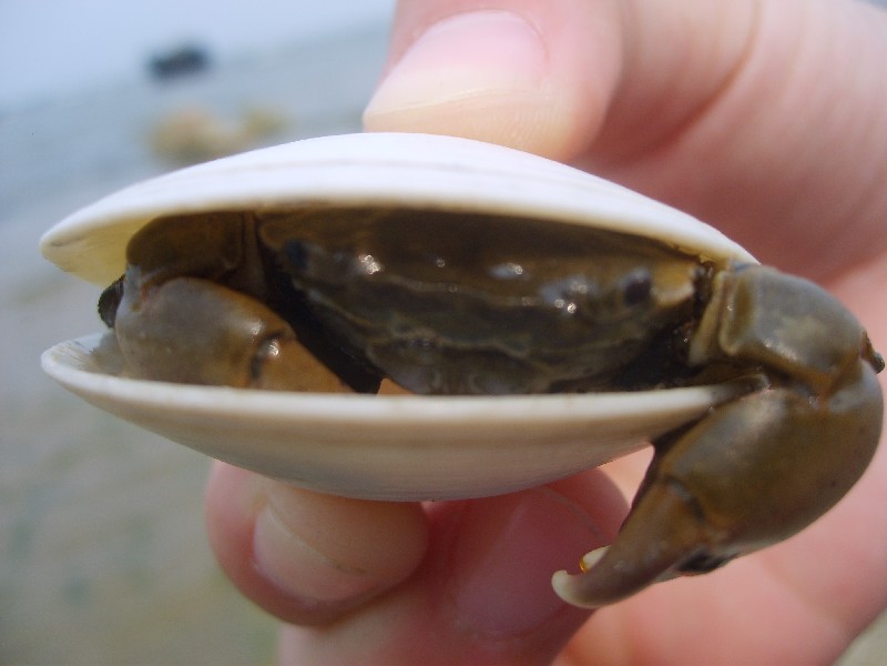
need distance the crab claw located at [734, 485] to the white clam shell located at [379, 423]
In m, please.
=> 0.026 metres
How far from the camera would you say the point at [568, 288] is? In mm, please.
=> 81 millimetres
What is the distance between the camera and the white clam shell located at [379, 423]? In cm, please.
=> 6.8 centimetres
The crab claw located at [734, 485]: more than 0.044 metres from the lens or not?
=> yes
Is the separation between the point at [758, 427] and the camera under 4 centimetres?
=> no
